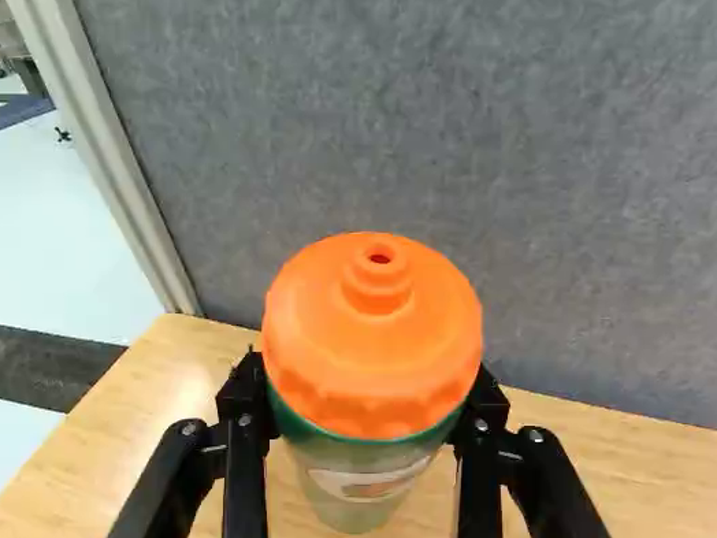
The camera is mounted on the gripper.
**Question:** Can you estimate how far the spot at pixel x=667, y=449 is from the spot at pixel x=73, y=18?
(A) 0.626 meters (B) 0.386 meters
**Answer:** A

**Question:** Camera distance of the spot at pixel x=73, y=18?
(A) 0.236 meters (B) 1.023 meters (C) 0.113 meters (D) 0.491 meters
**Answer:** A

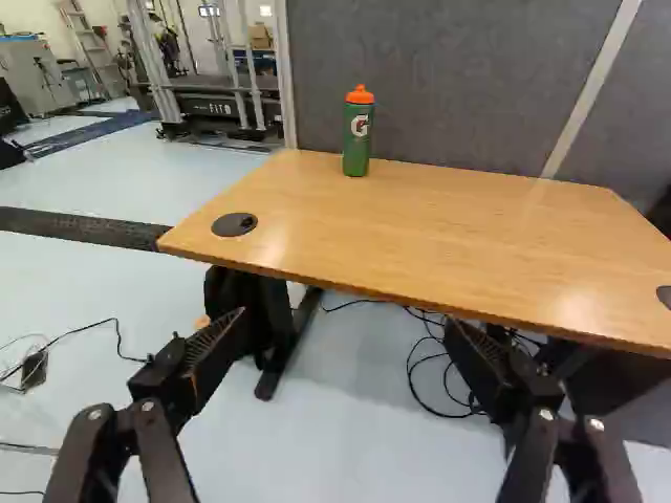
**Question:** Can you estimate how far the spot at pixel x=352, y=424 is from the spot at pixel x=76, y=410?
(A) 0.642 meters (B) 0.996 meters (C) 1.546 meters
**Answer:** B

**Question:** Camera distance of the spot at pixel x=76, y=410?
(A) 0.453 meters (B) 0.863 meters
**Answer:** B

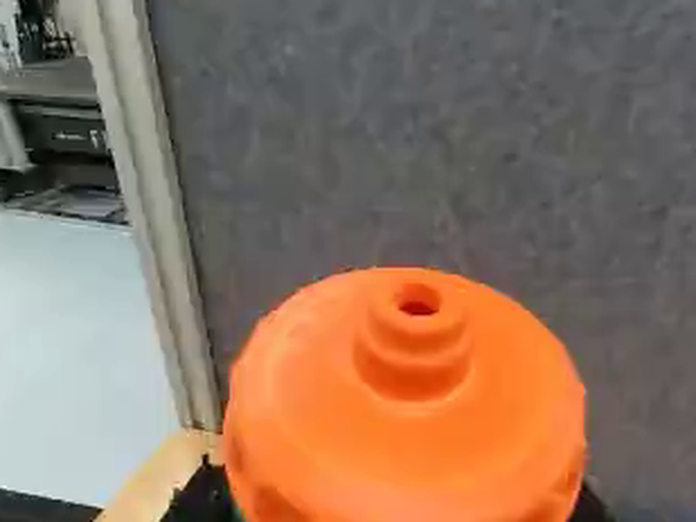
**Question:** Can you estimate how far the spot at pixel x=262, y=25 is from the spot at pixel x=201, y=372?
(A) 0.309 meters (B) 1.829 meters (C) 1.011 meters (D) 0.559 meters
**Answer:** A

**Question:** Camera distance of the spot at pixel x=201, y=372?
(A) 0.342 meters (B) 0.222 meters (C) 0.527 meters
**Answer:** C

